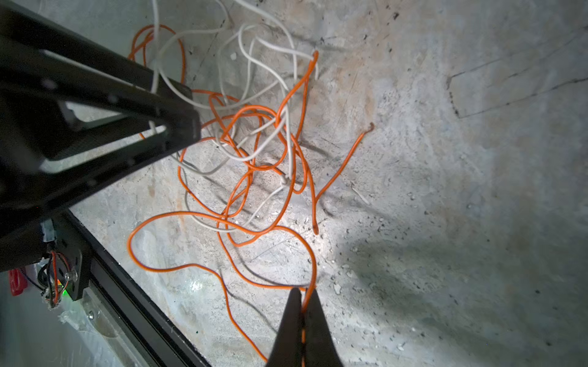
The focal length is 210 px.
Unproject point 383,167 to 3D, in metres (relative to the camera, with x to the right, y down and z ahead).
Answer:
(0.042, -0.006, 0.108)

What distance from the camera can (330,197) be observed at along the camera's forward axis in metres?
0.120

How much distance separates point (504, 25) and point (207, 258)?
0.706ft

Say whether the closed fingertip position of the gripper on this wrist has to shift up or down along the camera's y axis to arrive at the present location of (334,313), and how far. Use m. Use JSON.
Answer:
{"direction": "down", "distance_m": 0.023}

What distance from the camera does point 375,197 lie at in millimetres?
110

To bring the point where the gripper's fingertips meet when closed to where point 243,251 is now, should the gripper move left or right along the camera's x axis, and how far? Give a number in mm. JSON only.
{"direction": "left", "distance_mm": 42}

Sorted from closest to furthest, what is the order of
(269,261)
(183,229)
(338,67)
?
(338,67), (269,261), (183,229)

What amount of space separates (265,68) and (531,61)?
12.7 centimetres

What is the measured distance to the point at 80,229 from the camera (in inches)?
10.03

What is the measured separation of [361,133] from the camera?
4.38 inches

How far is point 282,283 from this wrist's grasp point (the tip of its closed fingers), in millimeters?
46

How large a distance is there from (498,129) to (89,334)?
422 mm

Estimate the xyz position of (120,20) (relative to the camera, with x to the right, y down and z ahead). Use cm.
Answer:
(-17.8, -14.6, 20.1)

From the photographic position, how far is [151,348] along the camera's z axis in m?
0.202

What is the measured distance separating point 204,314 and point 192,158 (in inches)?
4.75

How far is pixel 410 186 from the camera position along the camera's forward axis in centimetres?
10.3

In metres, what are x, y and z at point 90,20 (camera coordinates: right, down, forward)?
(-0.231, -0.163, 0.224)

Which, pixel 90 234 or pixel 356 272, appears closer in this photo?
pixel 356 272

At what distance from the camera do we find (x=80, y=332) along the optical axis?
25.7 centimetres

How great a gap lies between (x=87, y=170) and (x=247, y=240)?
91 mm

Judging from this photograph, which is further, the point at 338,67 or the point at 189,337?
the point at 189,337

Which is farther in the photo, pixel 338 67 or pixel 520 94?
pixel 338 67

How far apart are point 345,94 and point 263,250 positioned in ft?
0.350

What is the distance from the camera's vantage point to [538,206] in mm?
84

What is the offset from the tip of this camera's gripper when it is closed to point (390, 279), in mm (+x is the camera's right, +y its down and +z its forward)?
(47, -2, 14)

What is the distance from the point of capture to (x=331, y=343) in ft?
0.214

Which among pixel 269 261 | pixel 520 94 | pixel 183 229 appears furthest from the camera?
pixel 183 229
